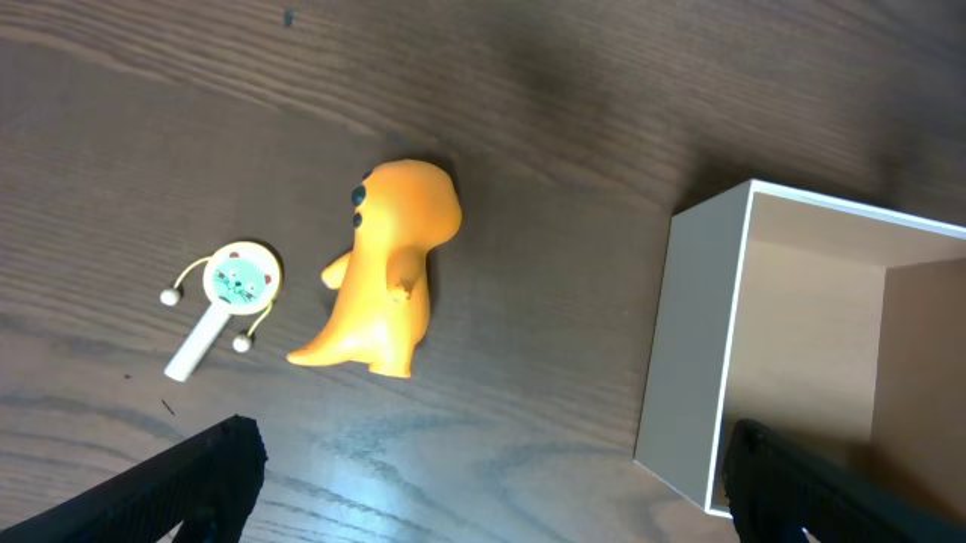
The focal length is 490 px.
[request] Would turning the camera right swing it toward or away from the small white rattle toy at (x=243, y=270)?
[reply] away from
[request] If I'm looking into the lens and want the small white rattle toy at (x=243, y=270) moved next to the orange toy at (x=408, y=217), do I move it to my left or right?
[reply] left
